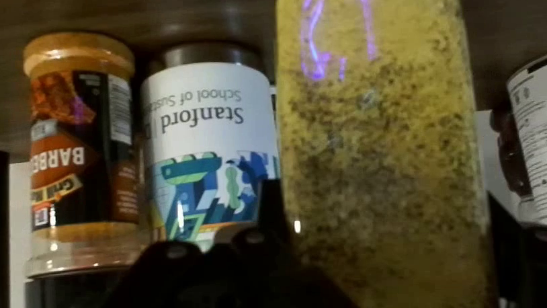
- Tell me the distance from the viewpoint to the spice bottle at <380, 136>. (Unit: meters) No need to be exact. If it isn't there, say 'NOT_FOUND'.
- Around 0.13 m.
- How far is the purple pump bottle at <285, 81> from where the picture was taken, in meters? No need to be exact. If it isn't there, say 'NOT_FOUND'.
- NOT_FOUND
